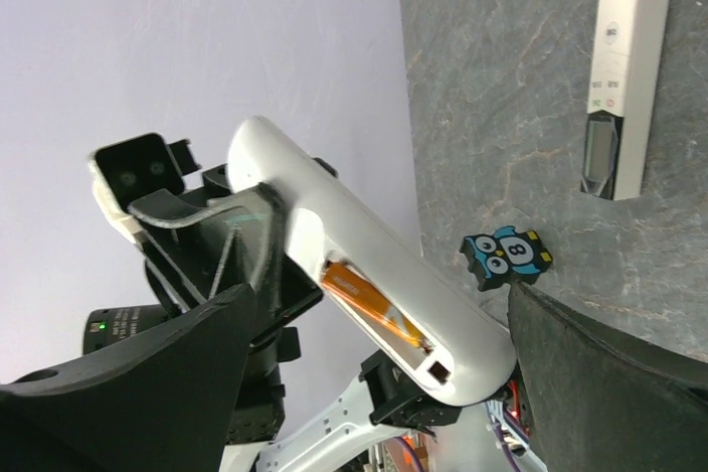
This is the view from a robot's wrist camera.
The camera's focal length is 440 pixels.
- the small owl tile sideways correction: 10.8 cm right
- gripper tip distance to the orange battery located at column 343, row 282: 1.5 cm
